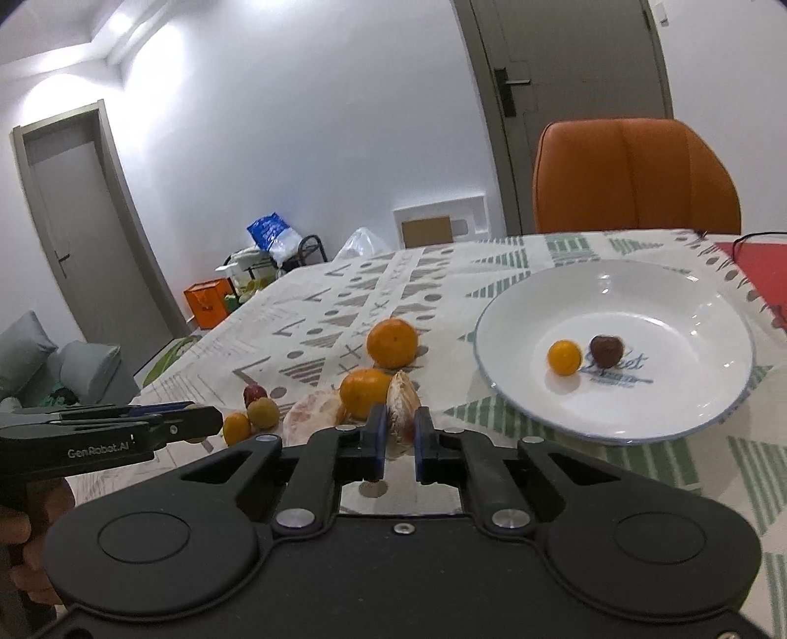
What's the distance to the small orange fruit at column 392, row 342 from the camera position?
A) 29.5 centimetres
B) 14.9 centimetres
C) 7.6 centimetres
A)
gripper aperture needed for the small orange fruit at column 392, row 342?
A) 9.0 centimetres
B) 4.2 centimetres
B)
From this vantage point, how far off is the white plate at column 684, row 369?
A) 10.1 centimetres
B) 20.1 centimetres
B)
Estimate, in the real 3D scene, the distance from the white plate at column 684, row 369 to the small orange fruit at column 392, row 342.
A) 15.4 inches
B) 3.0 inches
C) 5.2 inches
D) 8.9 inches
D)
